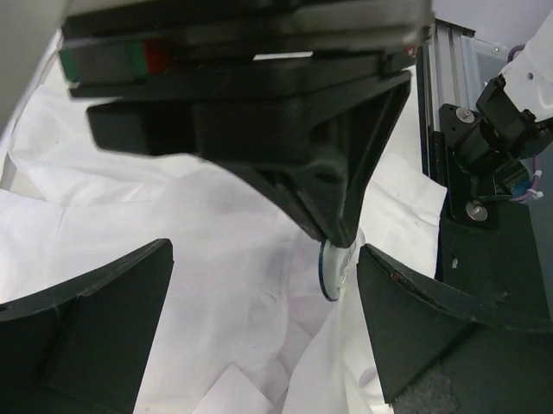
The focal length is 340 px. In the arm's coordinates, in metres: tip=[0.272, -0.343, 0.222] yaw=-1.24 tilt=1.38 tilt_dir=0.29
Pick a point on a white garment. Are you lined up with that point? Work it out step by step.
White garment: pixel (273, 335)
Where the gripper would land, going straight down: (263, 249)
Error right in the image ≈ 0.031 m
Error up in the image ≈ -0.014 m
Image right, in the arm's axes = (cos(yaw), sin(yaw)) = (cos(-1.24), sin(-1.24)) = (0.325, -0.946)
Image up, in the arm's axes = (-sin(yaw), cos(yaw)) = (0.946, 0.325)
Move = error right × image right + error up × image up = 0.031 × (0.325, -0.946) + (-0.014) × (0.946, 0.325) = (-0.003, -0.034) m
New position = tip + move = (0.272, -0.343) + (-0.003, -0.034) = (0.269, -0.377) m
Distance to move = √((-0.003)² + (-0.034)²) = 0.034 m
Lined up (within 0.02 m)? 0.034 ≥ 0.02, so no
